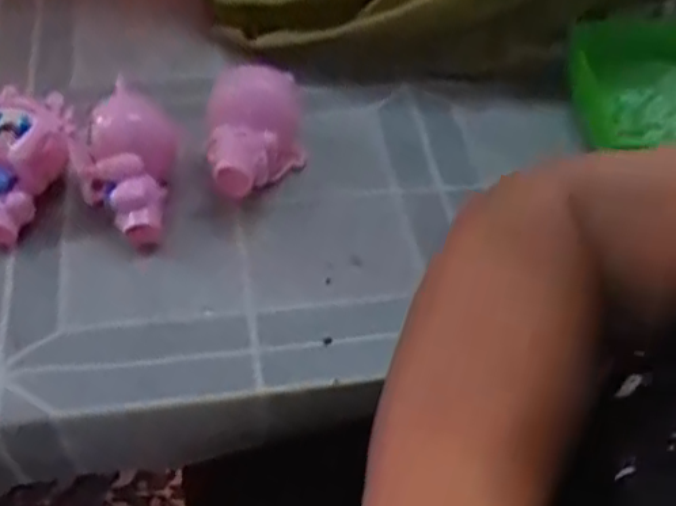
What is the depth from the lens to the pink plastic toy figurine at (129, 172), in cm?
46.2
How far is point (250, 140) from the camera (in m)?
0.448
